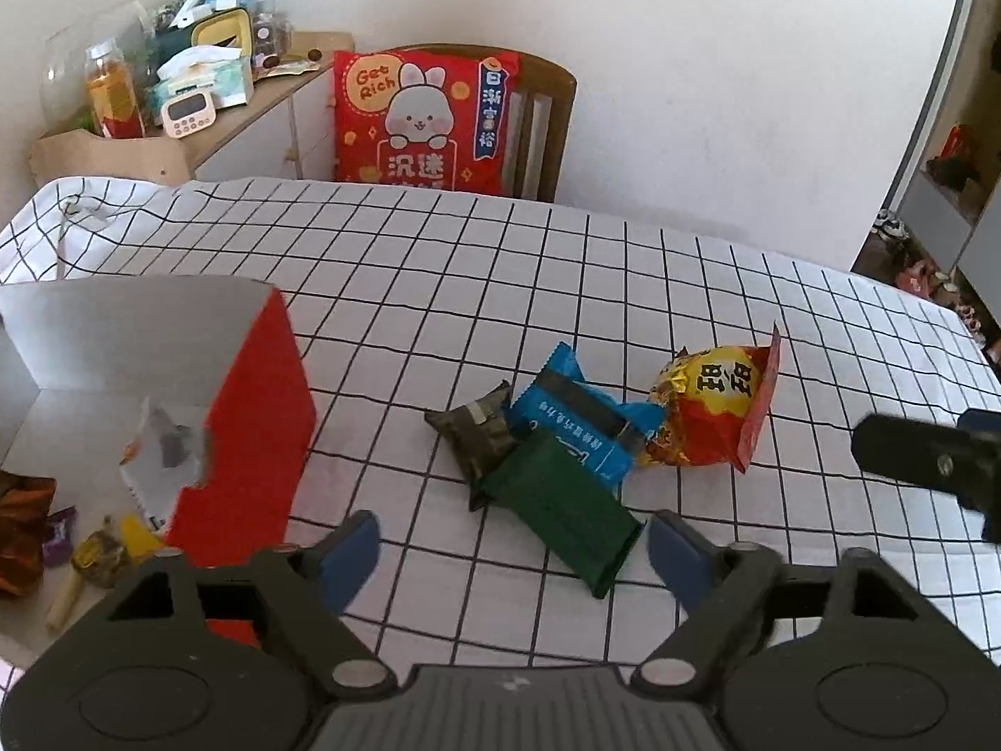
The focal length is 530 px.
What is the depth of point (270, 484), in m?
0.25
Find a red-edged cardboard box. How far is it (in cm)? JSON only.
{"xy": [229, 382], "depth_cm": 20.6}
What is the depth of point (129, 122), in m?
0.50
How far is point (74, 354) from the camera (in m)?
0.28
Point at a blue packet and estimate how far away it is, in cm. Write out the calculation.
Pixel: (599, 429)
Opposite edges: (534, 381), (640, 450)
Apparent span = √((640 - 534)² + (450 - 381)²) = 126 px
True span ≈ 7.6 cm
Depth = focal length · true span / apparent span = 530 · 7.6 / 126 = 32.0 cm
